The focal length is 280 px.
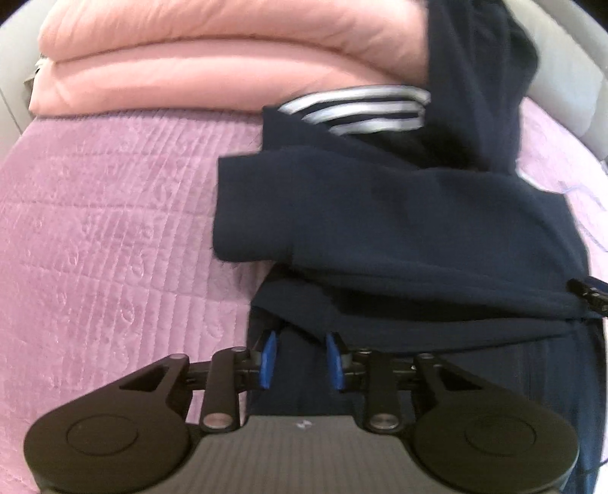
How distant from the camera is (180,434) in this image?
2.03 inches

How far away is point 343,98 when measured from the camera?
0.240 m

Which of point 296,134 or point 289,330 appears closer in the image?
point 289,330

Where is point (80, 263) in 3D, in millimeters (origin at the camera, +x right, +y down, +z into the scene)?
(-182, -4, 179)

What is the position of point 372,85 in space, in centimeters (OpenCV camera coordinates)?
(7.2, -18.9, 24.2)

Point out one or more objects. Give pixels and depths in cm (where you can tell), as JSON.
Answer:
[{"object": "folded pink duvet", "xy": [190, 68], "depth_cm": 22.3}, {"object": "purple quilted bedspread", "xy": [95, 228], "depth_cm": 19.5}, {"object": "large navy garment", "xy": [399, 228]}]

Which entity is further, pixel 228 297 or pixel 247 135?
pixel 247 135

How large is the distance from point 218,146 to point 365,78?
0.549 feet

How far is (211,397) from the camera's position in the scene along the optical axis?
0.069 meters

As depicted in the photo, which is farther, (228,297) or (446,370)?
(228,297)

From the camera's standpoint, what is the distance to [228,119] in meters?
0.271

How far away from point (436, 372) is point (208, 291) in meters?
0.159

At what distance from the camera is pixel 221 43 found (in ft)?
0.708

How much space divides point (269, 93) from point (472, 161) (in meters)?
0.217

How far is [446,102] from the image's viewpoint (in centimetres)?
20.4

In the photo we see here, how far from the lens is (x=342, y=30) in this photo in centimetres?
19.9

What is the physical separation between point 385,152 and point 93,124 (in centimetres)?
34.4

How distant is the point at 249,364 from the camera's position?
0.098 metres
